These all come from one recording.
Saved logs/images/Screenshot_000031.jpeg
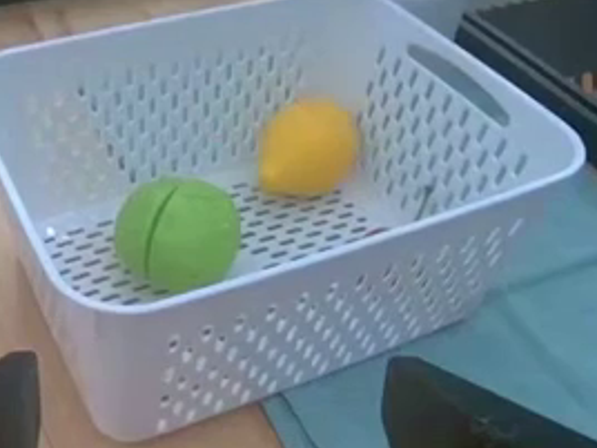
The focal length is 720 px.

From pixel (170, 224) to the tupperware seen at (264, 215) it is eight centimetres.
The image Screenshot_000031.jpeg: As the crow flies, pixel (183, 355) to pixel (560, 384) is sixteen centimetres.
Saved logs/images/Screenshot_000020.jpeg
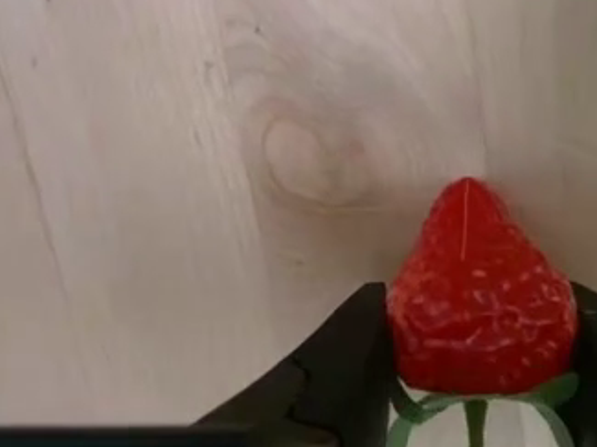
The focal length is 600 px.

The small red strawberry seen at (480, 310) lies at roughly seven centimetres from the camera.
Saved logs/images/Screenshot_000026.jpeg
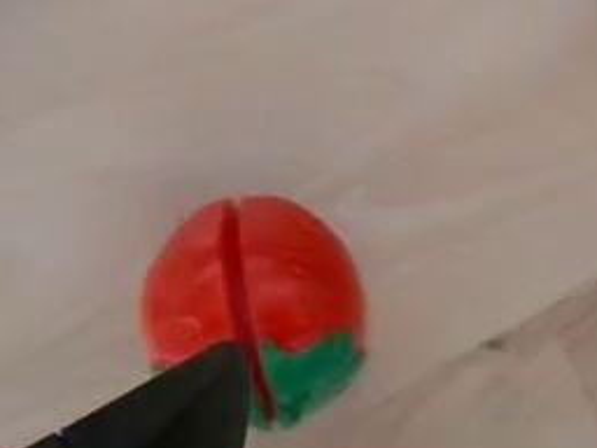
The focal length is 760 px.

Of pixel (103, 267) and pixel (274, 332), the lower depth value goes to pixel (274, 332).
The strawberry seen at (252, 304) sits thirteen centimetres from the camera.
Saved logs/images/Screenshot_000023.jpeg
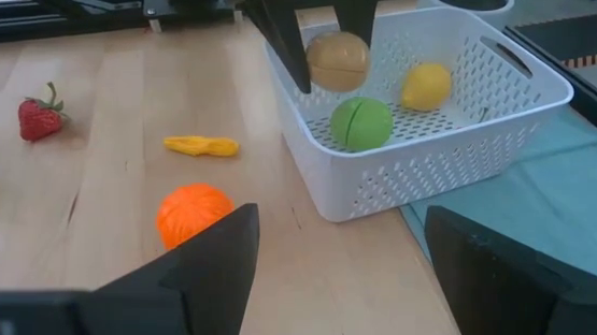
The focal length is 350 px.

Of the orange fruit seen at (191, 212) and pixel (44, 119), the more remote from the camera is pixel (44, 119).
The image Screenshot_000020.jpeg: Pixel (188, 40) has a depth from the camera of eleven centimetres.
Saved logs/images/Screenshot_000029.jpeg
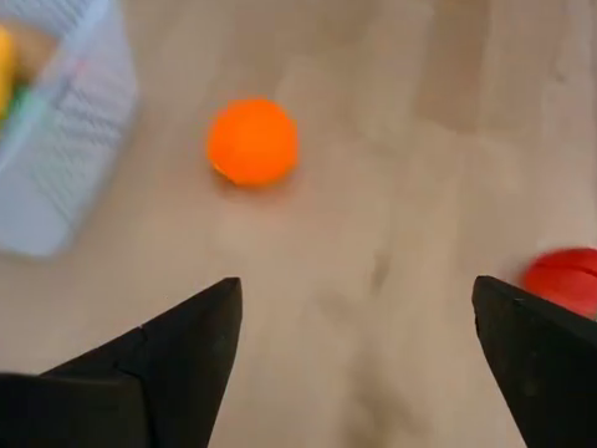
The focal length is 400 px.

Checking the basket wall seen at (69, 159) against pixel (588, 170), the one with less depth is the basket wall seen at (69, 159).
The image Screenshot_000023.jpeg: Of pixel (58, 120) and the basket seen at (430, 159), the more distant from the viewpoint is pixel (58, 120).
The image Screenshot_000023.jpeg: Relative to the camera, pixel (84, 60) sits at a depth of forty-two centimetres.
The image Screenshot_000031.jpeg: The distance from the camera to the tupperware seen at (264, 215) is thirty-six centimetres.
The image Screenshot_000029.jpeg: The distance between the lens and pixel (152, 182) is twenty-four centimetres.
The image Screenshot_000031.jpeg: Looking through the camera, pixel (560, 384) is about thirty-one centimetres away.
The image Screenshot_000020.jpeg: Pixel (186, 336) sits twelve centimetres from the camera.
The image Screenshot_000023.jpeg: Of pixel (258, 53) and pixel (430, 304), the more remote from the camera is pixel (258, 53).
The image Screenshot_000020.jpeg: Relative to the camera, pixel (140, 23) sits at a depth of eleven centimetres.
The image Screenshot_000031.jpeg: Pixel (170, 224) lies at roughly twenty-nine centimetres from the camera.
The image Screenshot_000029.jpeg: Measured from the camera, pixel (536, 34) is thirty-four centimetres away.
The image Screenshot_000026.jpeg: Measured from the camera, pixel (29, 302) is seventeen centimetres away.
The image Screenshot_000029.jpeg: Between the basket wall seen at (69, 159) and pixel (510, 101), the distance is thirty centimetres.
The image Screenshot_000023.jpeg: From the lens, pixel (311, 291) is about twenty-three centimetres away.
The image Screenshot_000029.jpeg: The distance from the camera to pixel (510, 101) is thirty centimetres.
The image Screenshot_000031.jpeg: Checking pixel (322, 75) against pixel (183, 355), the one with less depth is pixel (183, 355).
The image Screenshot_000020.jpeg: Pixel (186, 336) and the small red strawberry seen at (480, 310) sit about seven centimetres from each other.
